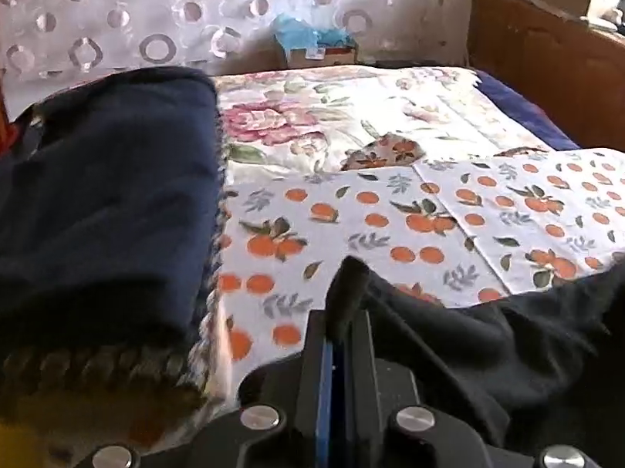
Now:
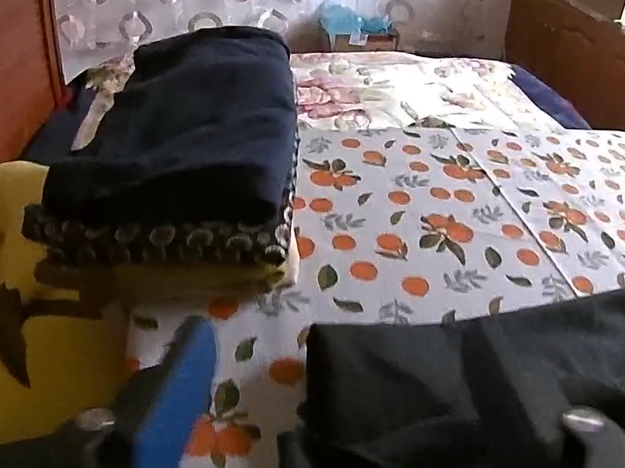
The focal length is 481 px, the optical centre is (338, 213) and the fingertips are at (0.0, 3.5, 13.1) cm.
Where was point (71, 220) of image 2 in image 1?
out of view
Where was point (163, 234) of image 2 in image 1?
[56, 366]
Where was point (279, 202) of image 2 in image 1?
[190, 317]
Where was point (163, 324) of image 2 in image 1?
[79, 453]
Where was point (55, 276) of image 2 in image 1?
out of view
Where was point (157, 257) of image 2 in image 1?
[56, 389]
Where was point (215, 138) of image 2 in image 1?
[114, 228]
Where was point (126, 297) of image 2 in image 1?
[37, 421]
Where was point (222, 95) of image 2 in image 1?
[127, 165]
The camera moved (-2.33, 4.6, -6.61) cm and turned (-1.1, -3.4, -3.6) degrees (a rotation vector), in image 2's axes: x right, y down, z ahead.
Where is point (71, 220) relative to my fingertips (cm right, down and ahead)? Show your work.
Same point in image 1: out of view, so can't triangulate
Depth ≈ 26.1 cm
Right of the camera ≈ -16.3 cm
Down from the camera ≈ 0.5 cm
Offset = (right, down, depth) - fingertips = (-16.3, 0.5, 26.1) - (0.0, 3.5, 13.1) = (-16.3, -3.0, 13.0) cm
Between the fingers? no
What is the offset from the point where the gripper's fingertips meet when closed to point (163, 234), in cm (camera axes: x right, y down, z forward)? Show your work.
Same point in image 1: (56, 366)
Lens distortion: too large to triangulate
Depth ≈ 26.0 cm
Right of the camera ≈ -9.9 cm
Down from the camera ≈ 1.2 cm
Offset = (right, down, depth) - fingertips = (-9.9, 1.2, 26.0) - (0.0, 3.5, 13.1) = (-9.9, -2.3, 12.9) cm
Between the fingers? no
